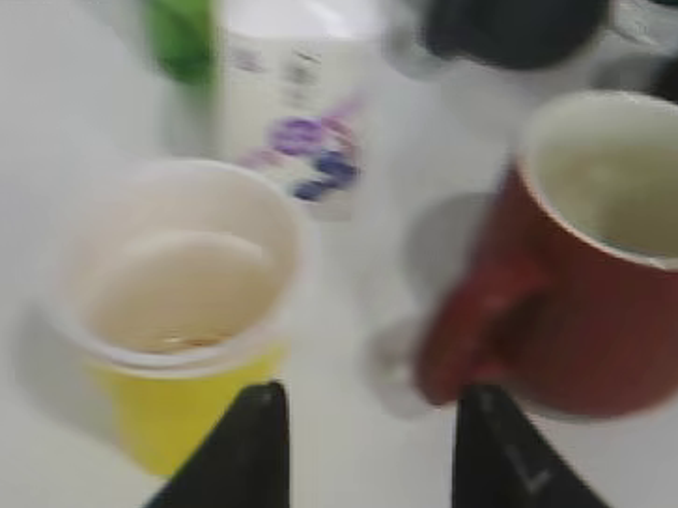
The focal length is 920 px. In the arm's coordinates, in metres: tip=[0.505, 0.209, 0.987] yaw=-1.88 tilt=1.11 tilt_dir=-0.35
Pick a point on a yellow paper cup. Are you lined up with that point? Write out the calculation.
Yellow paper cup: at (180, 309)
Going straight down, the gripper lands: below the picture
Offset right in the picture ≈ -0.047 m
Offset up in the picture ≈ 0.114 m
Picture right, in the arm's axes = (cos(yaw), sin(yaw)) = (cos(-1.88), sin(-1.88)) = (-0.304, -0.953)
Picture up, in the arm's axes = (-sin(yaw), cos(yaw)) = (0.953, -0.304)
Move = offset right × picture right + offset up × picture up = -0.047 × (-0.304, -0.953) + 0.114 × (0.953, -0.304) = (0.123, 0.010) m
Goal = tip + move = (0.505, 0.209) + (0.123, 0.010) = (0.628, 0.219) m
Distance to move = √(0.123² + 0.010²) = 0.123 m
Lined up (within 0.02 m)? 0.123 ≥ 0.02, so no
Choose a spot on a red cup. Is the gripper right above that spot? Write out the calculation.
Red cup: at (617, 264)
Going straight down, the gripper lands: below the picture
Offset right in the picture ≈ 0.078 m
Offset up in the picture ≈ 0.110 m
Picture right, in the arm's axes = (cos(yaw), sin(yaw)) = (cos(-1.88), sin(-1.88)) = (-0.304, -0.953)
Picture up, in the arm's axes = (-sin(yaw), cos(yaw)) = (0.953, -0.304)
Move = offset right × picture right + offset up × picture up = 0.078 × (-0.304, -0.953) + 0.110 × (0.953, -0.304) = (0.081, -0.108) m
Goal = tip + move = (0.505, 0.209) + (0.081, -0.108) = (0.586, 0.101) m
Distance to move = √(0.081² + (-0.108)²) = 0.135 m
Lined up (within 0.02 m)? 0.135 ≥ 0.02, so no
